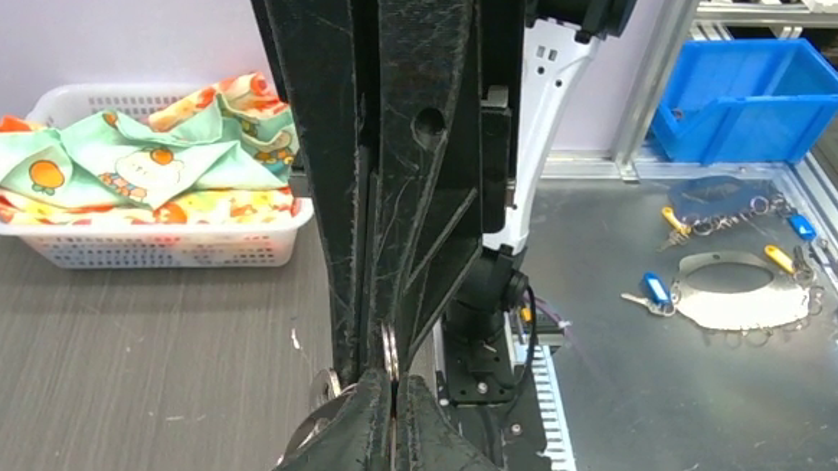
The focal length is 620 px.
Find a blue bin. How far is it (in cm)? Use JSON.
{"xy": [758, 104], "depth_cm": 81.2}
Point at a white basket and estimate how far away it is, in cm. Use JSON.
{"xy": [160, 245], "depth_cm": 69.1}
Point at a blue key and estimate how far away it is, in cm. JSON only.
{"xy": [801, 223], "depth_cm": 81.7}
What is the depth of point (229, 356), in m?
0.67
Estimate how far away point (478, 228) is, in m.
0.20
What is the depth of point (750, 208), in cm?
83.8
